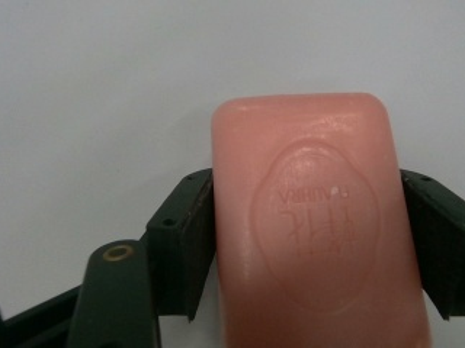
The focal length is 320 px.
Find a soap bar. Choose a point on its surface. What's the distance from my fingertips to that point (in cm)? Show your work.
Where the fingertips would meet: at (298, 195), depth ≈ 11.4 cm
Soap bar: at (320, 273), depth ≈ 7.5 cm
Forward = object depth - fingertip depth = 7.5 - 11.4 = -3.9 cm
Right of the fingertips ≈ 0.2 cm
Down from the fingertips ≈ 1.6 cm
Distance = √(forward² + right² + down²) = √((-3.9)² + 0.2² + 1.6²) = 4.2 cm
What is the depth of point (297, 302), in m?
0.07
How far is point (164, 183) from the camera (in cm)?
10.9
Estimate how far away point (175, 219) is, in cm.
6.9
